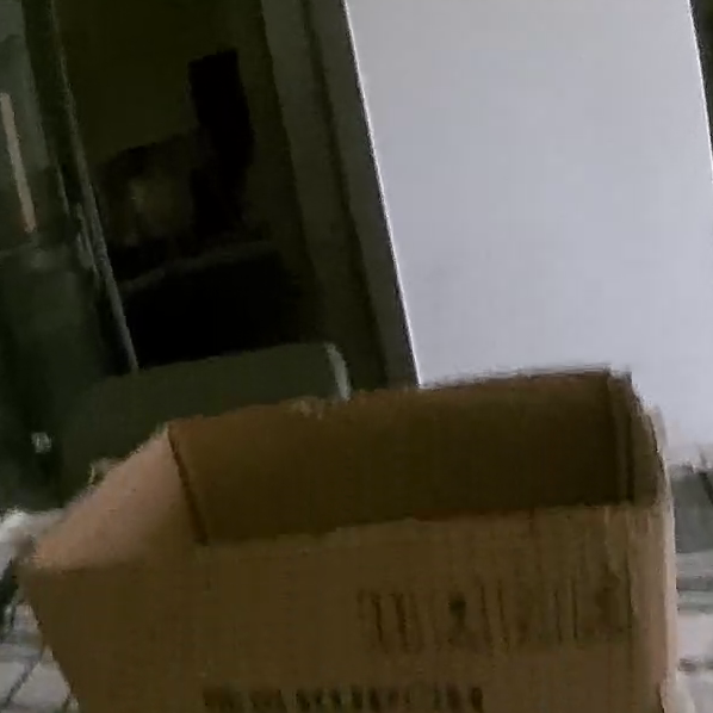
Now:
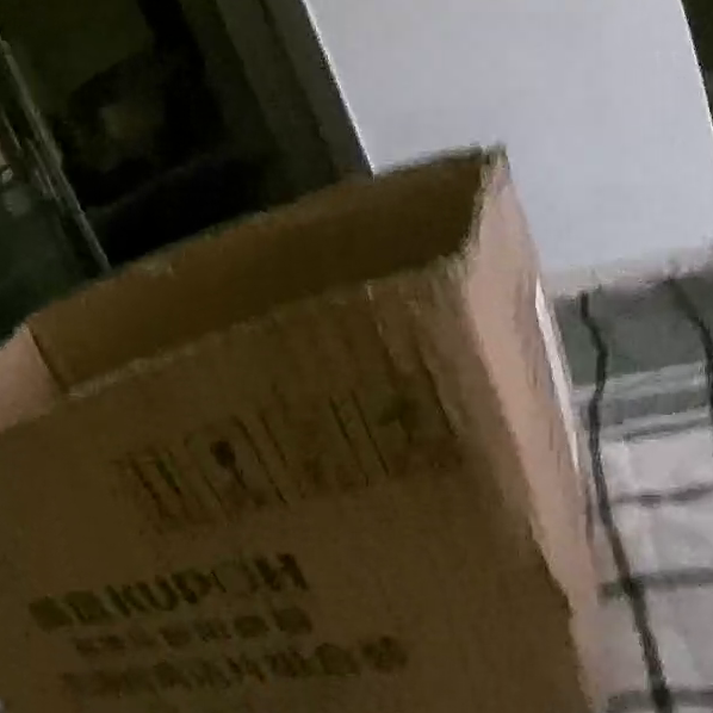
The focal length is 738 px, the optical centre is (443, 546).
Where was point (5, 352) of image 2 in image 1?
[150, 448]
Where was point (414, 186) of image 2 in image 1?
[551, 389]
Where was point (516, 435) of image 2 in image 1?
[667, 623]
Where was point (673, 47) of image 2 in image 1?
[701, 227]
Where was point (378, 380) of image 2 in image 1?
[593, 576]
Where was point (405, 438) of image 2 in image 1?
[599, 617]
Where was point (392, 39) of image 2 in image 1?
[445, 181]
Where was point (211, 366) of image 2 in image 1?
[473, 544]
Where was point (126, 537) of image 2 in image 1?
[340, 654]
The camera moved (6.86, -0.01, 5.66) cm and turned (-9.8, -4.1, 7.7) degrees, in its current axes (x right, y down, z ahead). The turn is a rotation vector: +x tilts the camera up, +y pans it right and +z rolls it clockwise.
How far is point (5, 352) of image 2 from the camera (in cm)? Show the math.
Same point in image 1: (150, 448)
Lens distortion: too large to triangulate
Depth by eye ≈ 28.3 cm
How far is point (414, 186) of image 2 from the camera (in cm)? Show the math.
Same point in image 1: (551, 389)
Lens distortion: too large to triangulate
Depth by eye ≈ 24.7 cm
